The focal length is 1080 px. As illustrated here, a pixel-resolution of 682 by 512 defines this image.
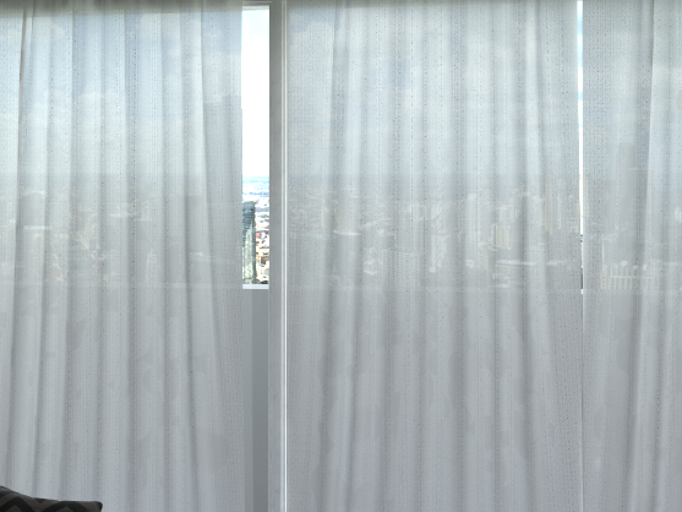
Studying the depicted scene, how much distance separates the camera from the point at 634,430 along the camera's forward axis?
4148 millimetres

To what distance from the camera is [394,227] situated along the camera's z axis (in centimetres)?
416

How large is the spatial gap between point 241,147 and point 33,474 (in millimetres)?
1596

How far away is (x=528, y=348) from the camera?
163 inches

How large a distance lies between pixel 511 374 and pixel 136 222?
1.58 metres

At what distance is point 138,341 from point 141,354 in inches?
2.2

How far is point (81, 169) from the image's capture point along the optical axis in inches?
170

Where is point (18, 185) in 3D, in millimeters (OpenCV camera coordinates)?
(-1311, -285, 4304)

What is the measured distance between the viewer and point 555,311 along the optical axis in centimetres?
416

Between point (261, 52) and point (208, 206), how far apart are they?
2.20 feet

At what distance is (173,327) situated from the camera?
435cm

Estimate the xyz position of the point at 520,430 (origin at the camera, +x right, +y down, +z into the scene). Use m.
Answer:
(0.67, 0.65, 4.19)

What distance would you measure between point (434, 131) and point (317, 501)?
1.50 meters

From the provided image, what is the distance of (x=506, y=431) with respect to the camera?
422cm

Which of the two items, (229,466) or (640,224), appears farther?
(229,466)

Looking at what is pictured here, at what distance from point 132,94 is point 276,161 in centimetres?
64

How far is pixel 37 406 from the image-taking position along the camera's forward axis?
4397 millimetres

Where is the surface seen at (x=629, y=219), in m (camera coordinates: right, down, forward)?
(1.06, -0.14, 4.11)

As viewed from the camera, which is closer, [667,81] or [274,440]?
[667,81]

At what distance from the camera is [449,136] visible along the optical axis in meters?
4.15
